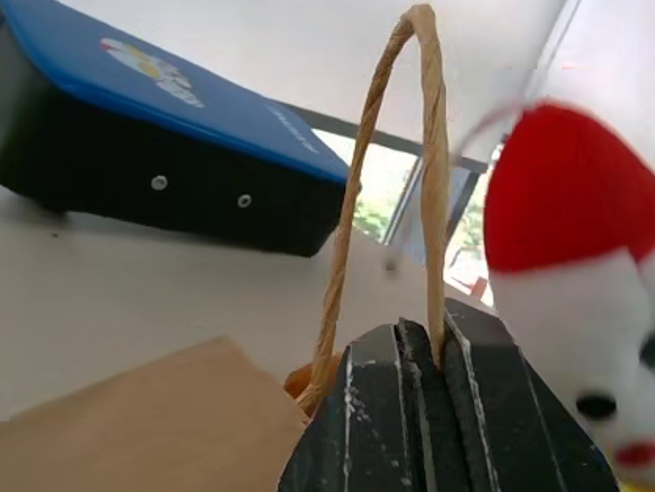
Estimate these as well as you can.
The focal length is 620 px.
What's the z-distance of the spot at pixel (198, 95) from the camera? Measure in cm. 56.3 cm
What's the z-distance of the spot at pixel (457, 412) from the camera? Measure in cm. 6.5 cm
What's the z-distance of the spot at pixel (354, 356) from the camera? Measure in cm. 7.5 cm
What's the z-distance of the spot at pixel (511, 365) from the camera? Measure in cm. 6.9 cm
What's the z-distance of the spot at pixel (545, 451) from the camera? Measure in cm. 5.9 cm
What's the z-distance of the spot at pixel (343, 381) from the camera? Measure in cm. 7.0 cm
